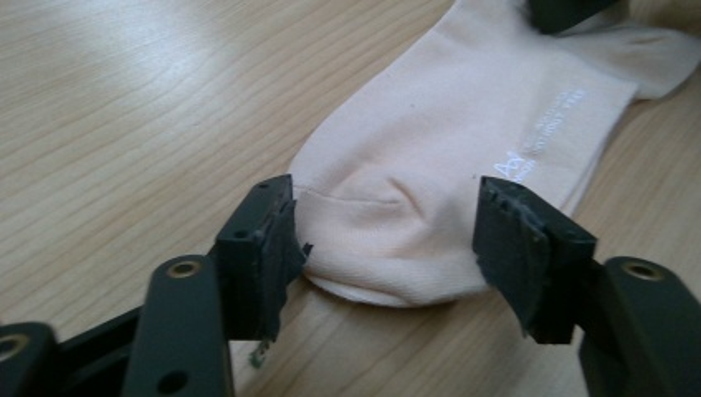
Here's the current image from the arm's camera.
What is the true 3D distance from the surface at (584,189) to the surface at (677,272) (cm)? About 3.5 cm.
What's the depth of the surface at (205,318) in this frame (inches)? The camera is 2.1 in from the surface at (205,318).
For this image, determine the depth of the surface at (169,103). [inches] Looks like 5.4 in.
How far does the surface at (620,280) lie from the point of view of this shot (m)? About 0.060 m.
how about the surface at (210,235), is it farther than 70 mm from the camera Yep
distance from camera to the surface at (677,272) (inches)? Close to 4.3 in.
